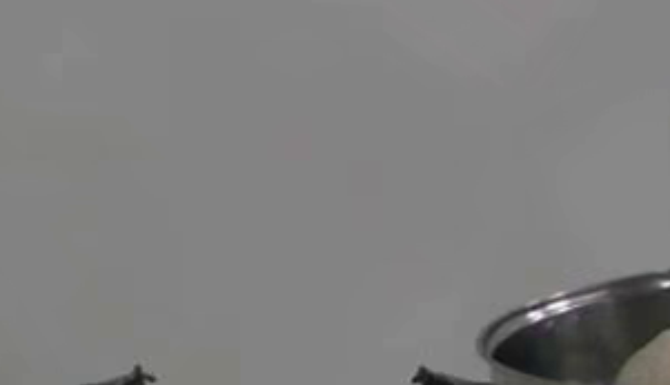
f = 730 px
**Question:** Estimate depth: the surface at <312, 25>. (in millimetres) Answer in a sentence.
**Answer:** The camera sees the surface at <312, 25> at a depth of 606 mm.

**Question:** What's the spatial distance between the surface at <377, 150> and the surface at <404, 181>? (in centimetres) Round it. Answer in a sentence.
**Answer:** The straight-line distance between the surface at <377, 150> and the surface at <404, 181> is 3 cm.

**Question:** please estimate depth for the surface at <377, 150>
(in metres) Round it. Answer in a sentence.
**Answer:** The surface at <377, 150> lies at roughly 0.62 m from the camera.

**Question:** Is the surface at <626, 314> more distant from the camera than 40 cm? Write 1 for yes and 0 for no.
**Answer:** 1

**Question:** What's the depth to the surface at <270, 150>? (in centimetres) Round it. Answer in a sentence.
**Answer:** Seen from the camera, the surface at <270, 150> lies at a depth of 61 cm.

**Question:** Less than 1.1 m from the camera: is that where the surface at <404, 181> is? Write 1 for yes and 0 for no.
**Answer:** 1

